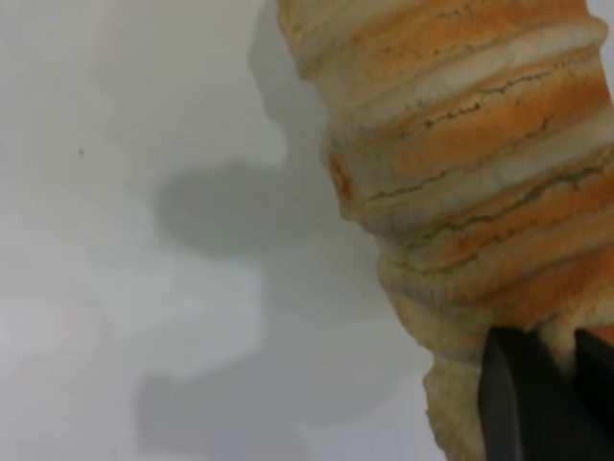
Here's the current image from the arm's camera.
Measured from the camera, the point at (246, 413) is 198 millimeters away.
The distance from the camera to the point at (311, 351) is 201 millimeters.
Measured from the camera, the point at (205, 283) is 198 millimeters away.
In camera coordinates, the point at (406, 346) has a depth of 203 millimeters.
